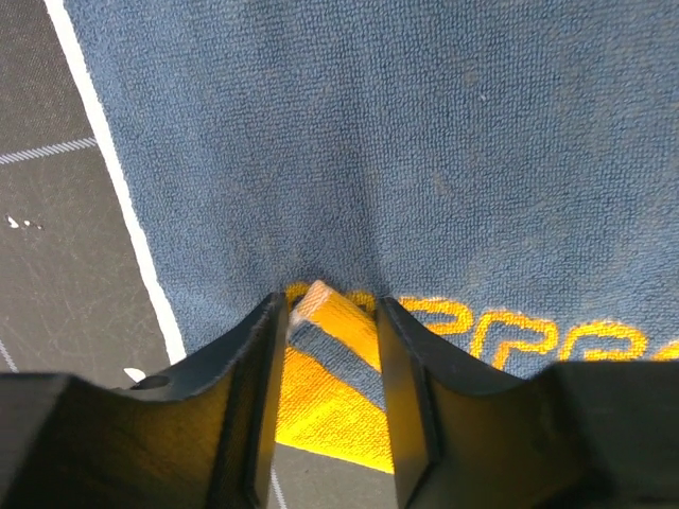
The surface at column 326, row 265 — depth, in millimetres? roughly 148 millimetres
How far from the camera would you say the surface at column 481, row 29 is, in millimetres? roughly 115 millimetres
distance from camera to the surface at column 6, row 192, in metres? roughly 0.150 metres
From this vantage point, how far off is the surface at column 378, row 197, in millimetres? roughly 137 millimetres
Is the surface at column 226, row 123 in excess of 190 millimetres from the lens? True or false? false
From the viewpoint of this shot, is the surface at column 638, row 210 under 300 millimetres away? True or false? true
